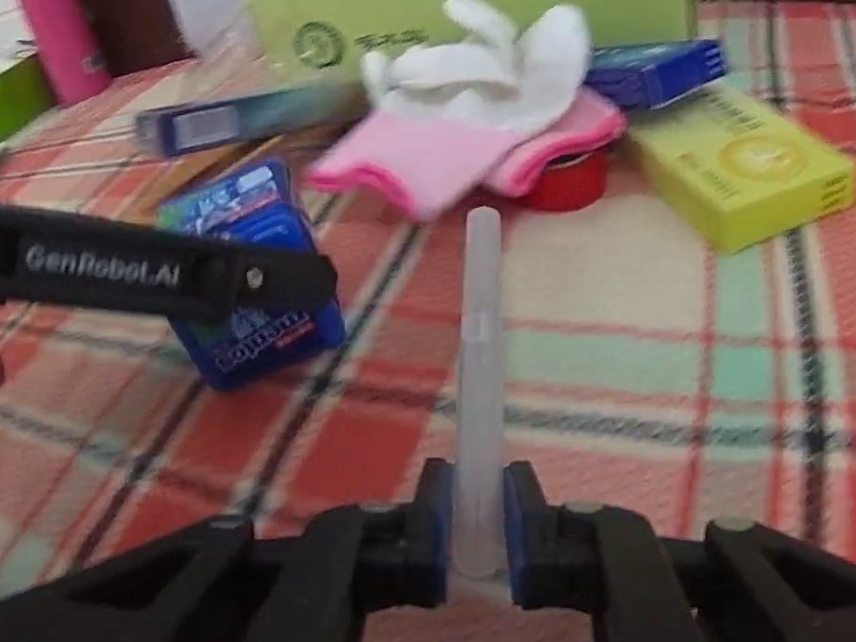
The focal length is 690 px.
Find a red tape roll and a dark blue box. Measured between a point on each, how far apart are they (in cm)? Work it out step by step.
Red tape roll: at (569, 182), depth ~ 27.6 cm
Dark blue box: at (657, 70), depth ~ 27.0 cm
Offset in the image plane ~ 6.1 cm
Depth offset = 27.6 - 27.0 = 0.6 cm
Total distance = sqrt(offset in the image plane**2 + depth offset**2) = sqrt(6.1**2 + 0.6**2) = 6.1 cm
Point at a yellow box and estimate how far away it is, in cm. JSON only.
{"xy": [750, 168], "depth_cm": 24.8}
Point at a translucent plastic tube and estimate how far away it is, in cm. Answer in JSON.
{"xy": [481, 358], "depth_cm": 15.9}
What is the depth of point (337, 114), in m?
0.350
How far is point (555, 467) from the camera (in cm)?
18.7
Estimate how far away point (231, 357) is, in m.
0.223
